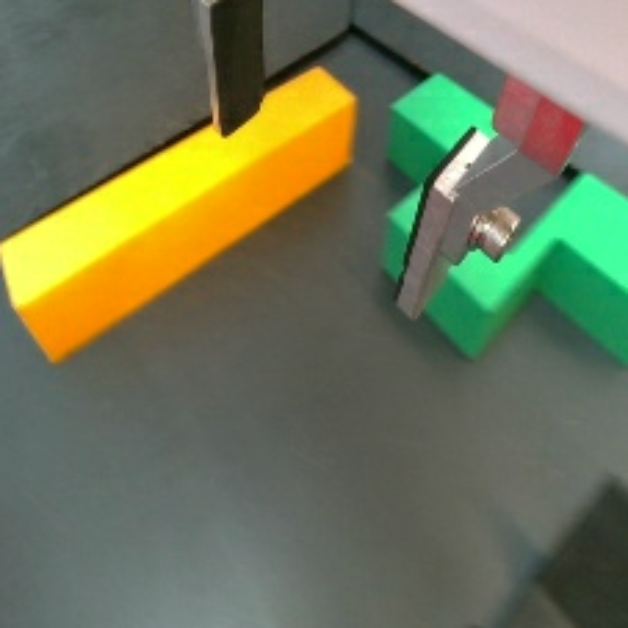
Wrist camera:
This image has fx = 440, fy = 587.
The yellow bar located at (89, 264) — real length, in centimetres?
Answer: Around 19.6 cm, longest side.
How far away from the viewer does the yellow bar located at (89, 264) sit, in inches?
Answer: 8.0 in, roughly.
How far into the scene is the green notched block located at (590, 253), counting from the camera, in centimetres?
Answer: Looks like 20.2 cm.
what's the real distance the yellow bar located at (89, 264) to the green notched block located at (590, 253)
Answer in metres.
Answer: 0.236 m or so.
